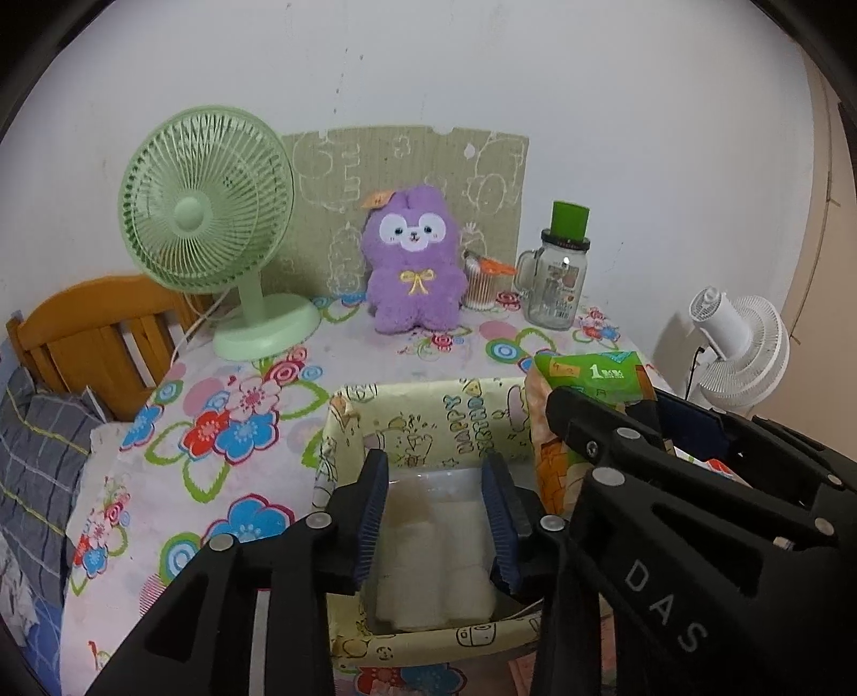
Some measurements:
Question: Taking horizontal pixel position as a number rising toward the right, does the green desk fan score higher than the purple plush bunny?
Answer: no

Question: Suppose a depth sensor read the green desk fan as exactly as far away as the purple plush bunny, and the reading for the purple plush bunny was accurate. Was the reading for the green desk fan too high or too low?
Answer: too high

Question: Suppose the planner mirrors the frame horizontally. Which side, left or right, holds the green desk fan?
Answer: right

